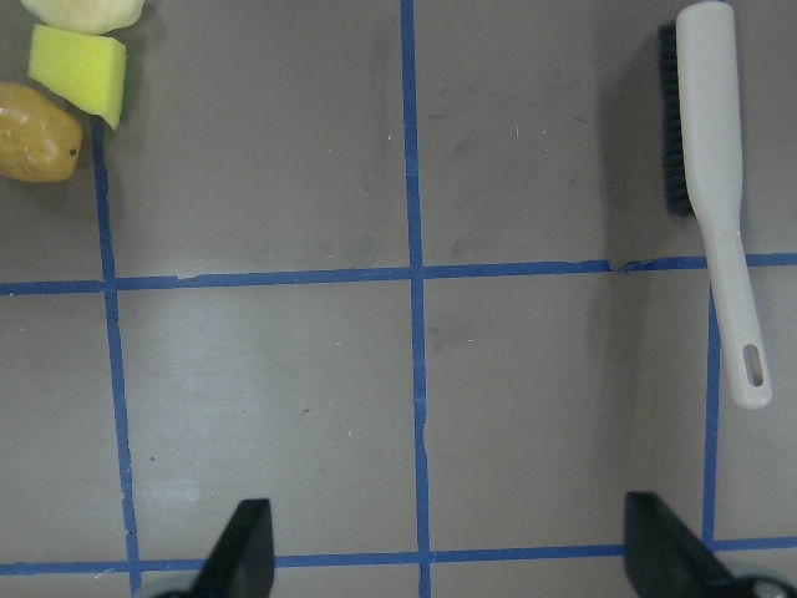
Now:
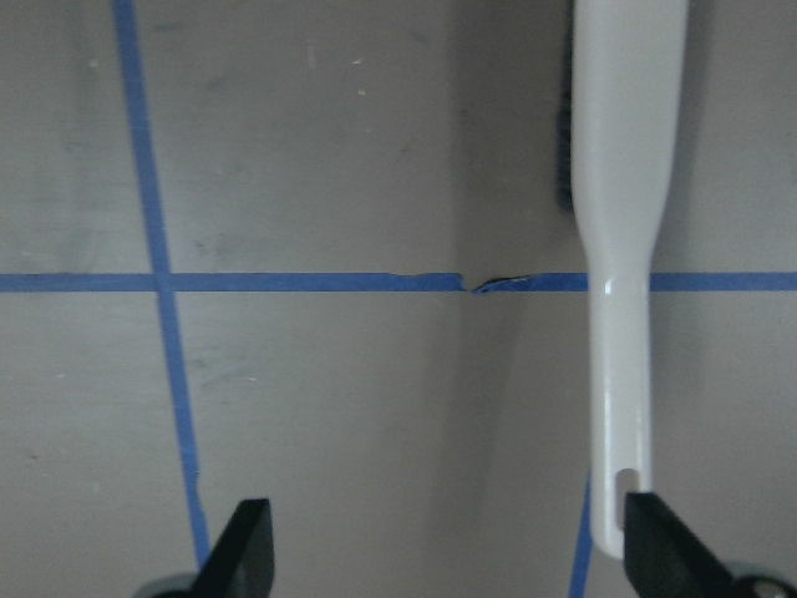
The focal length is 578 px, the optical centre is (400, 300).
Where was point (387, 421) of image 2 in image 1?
[562, 370]
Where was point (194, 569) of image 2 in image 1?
[412, 507]
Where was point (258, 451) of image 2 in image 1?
[469, 398]
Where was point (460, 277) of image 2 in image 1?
[609, 262]
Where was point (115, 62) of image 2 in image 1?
[403, 138]
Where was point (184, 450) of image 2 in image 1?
[416, 400]
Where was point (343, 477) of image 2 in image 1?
[529, 418]
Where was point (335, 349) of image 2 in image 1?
[527, 316]
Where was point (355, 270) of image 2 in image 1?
[541, 260]
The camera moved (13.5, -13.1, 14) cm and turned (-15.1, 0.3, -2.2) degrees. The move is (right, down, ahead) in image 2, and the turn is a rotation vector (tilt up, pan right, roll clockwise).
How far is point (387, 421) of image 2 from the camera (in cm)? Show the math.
Same point in image 1: (562, 370)
Lens distortion: small
Without the rotation = (562, 370) rotated by (15.1, -0.3, 2.2) degrees = (559, 223)
Shift in y = 223 - 421 = -198 px
Pixels from centre = 223 - 300 = -77 px
Depth = (focal length × move down - pixels from centre × move ahead) / shift = (578 × (-13.1) - (-77) × 14) / (-198) = (-7571.8 - (-1078)) / (-198) = -6493.8 / (-198) = 32.8 cm
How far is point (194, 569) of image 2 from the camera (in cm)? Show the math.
Same point in image 1: (412, 507)
Lens distortion: small
Without the rotation = (412, 507) rotated by (15.1, -0.3, 2.2) degrees = (404, 347)
Shift in y = 347 - 569 = -222 px
Pixels from centre = 347 - 300 = 47 px
Depth = (focal length × move down - pixels from centre × move ahead) / shift = (578 × (-13.1) - 47 × 14) / (-222) = (-7571.8 - 658) / (-222) = -8229.8 / (-222) = 37.1 cm
